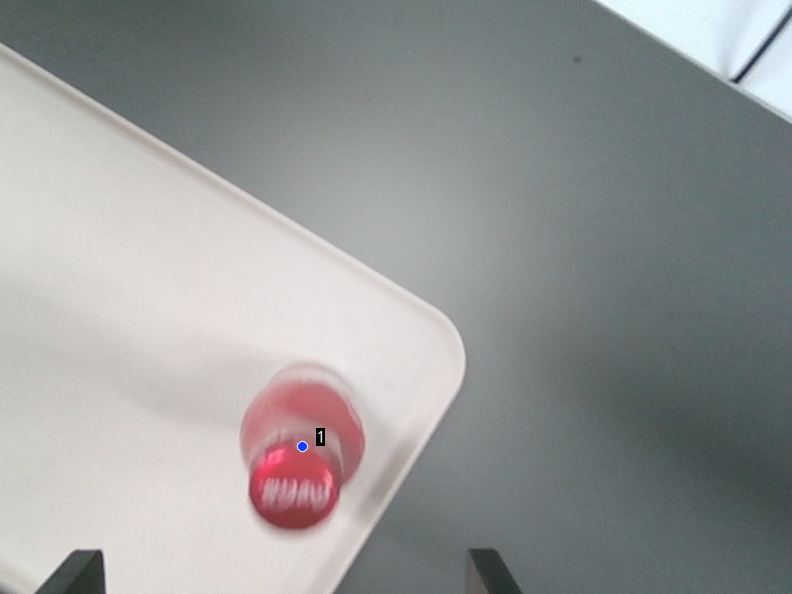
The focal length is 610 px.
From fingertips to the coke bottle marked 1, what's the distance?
I'd put it at 5.8 centimetres.
